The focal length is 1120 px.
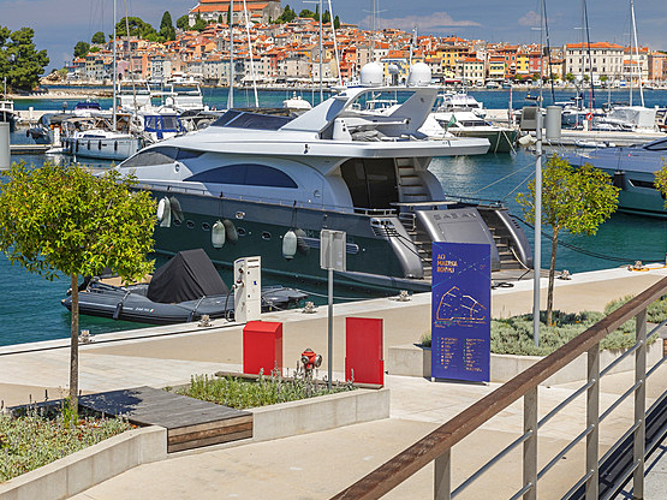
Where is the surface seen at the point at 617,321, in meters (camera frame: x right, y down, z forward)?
(1.04, 0.26, 4.25)

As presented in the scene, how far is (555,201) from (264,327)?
21.0 feet

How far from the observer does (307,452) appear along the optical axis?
10084 millimetres

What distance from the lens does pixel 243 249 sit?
27.4m

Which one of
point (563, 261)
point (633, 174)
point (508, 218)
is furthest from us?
point (633, 174)

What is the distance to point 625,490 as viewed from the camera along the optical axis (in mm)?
4871

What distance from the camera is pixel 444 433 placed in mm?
2973

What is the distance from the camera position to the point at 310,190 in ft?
86.0

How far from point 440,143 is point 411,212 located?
5.52 feet

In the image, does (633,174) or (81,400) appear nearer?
(81,400)

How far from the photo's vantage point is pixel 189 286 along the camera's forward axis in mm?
21361

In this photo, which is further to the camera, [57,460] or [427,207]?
[427,207]

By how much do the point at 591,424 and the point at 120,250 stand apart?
6913mm

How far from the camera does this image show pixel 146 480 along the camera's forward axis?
9009 mm

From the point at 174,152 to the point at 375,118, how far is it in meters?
5.43

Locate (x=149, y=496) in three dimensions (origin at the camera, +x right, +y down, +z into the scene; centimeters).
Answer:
(-141, 189, 857)

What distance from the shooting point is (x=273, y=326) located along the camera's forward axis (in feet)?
39.7

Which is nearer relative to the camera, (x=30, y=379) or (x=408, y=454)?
(x=408, y=454)

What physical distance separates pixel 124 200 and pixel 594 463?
700 cm

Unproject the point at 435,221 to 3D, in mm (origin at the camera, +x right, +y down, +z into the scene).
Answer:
(2145, -603, 23983)

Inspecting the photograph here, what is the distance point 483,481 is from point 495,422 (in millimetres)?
1711

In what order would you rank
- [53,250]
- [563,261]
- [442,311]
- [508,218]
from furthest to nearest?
[563,261] → [508,218] → [442,311] → [53,250]

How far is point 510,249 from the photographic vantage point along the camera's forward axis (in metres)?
24.1
